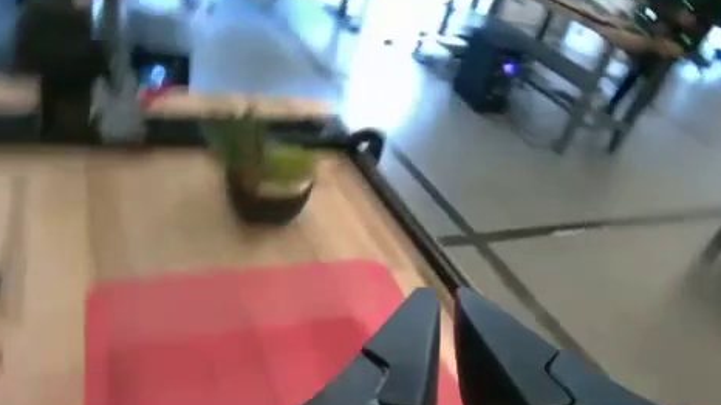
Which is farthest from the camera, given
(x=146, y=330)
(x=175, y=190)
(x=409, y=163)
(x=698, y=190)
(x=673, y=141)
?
(x=673, y=141)

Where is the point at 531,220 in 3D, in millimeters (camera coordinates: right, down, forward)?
(879, 91, 2525)

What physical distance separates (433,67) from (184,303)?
13.334 ft

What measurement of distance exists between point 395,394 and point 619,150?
4.099 metres

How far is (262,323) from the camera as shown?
0.482 metres

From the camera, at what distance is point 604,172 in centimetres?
326.4

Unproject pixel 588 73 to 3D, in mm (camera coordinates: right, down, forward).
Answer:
(1500, -850, 3228)

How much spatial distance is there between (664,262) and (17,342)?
2.778 m

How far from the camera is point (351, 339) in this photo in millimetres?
491

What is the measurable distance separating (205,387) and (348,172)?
0.413m

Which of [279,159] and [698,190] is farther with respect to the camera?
[698,190]

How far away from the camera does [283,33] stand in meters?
3.849

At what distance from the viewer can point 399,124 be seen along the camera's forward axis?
10.300 feet

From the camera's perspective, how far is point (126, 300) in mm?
414

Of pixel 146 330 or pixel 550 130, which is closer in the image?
pixel 146 330

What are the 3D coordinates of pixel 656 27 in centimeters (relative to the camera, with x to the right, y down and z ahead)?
(196.6, -116.9, 322.0)

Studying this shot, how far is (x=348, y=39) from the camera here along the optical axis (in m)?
4.163

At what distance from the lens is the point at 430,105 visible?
3521mm

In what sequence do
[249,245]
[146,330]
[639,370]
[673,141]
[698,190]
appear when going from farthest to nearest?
[673,141] → [698,190] → [639,370] → [249,245] → [146,330]

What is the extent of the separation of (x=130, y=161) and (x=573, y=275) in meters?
2.016

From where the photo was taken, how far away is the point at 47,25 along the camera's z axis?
574 mm

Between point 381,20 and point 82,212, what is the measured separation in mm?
4560

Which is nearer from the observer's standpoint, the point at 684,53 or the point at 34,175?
the point at 34,175
